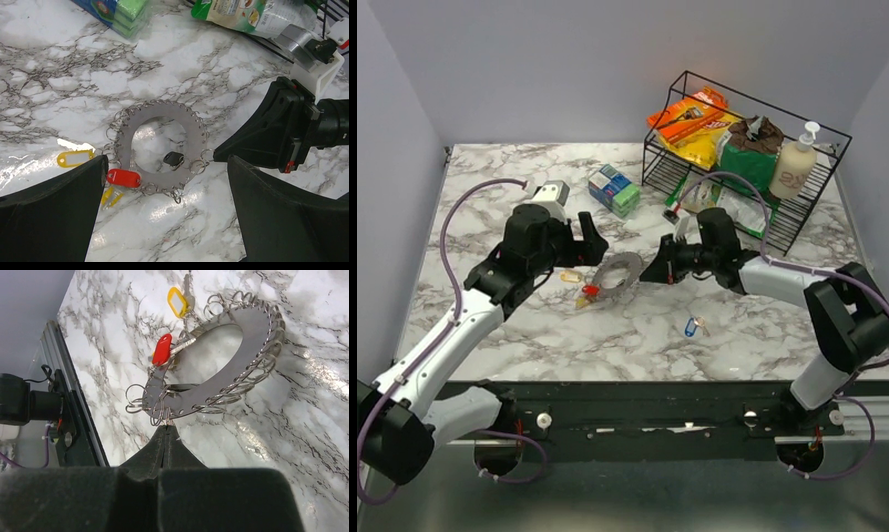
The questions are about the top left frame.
(1) Let me know the depth of the red key at (124,177).
1. 178 mm
2. 484 mm
3. 293 mm
4. 800 mm
Solution: 3
(2) How wide is the black key at (173,159), for grasping purposes?
Solution: 23 mm
